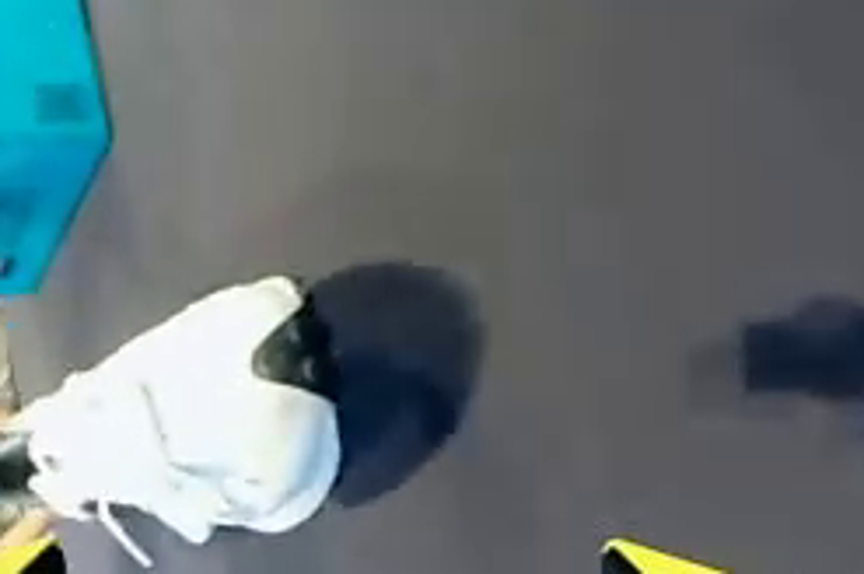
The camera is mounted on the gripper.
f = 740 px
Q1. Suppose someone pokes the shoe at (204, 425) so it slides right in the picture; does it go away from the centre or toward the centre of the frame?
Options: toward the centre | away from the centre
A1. toward the centre

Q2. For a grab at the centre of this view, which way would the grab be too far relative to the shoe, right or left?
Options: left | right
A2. right

